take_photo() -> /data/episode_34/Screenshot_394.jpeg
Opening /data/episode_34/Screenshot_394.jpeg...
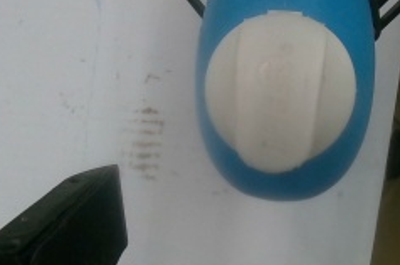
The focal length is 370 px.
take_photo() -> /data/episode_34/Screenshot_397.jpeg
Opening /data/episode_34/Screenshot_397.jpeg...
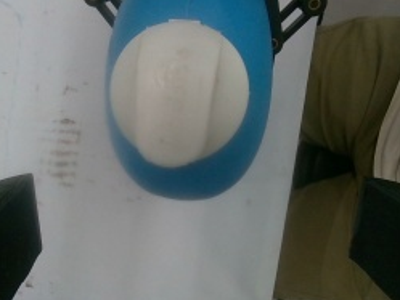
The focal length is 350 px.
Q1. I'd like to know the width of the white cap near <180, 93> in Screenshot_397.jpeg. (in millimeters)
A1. About 31 mm, judging by the image.

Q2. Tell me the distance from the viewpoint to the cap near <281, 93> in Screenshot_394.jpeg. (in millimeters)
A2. Around 74 mm.

